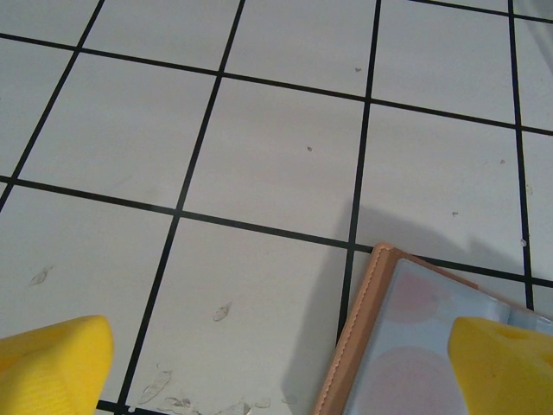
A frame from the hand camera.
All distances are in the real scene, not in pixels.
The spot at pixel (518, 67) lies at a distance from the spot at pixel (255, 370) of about 26.4 cm.
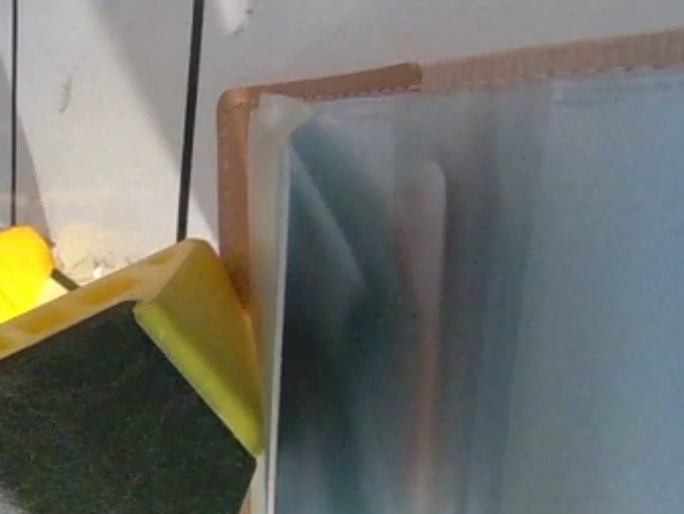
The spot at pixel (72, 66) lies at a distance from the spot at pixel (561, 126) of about 14.8 cm.
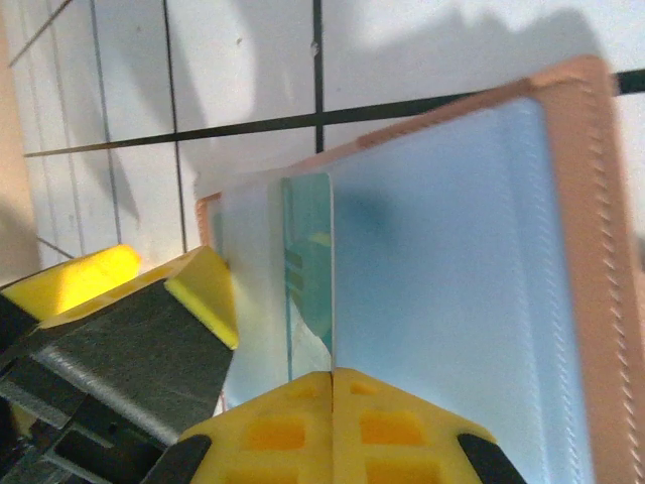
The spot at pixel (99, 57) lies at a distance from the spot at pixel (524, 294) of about 28.5 cm.
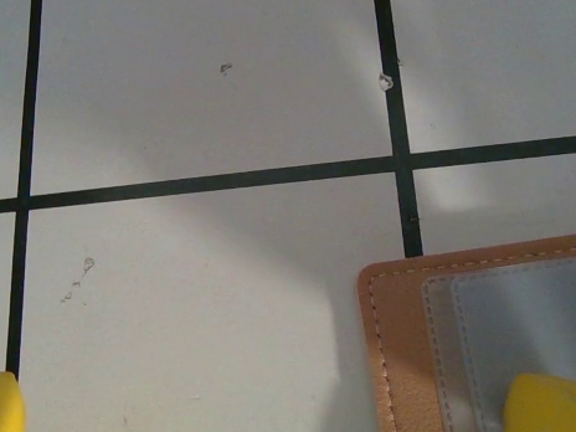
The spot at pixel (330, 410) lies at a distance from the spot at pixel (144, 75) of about 9.7 cm.
